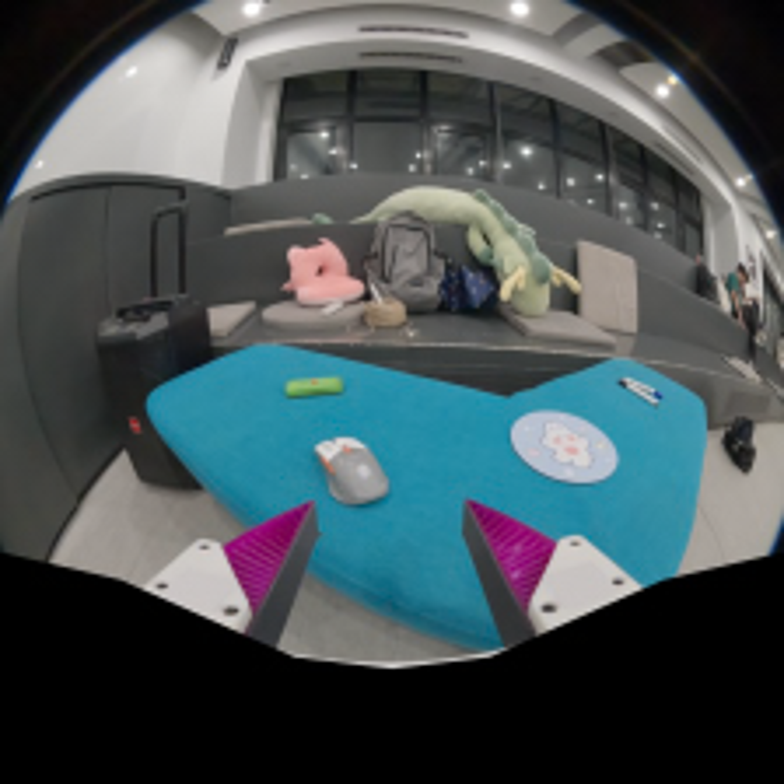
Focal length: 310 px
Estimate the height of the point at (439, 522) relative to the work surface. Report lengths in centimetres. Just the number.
0.0
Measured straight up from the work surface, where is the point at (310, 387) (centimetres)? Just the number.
1.8
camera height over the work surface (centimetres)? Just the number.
27.3
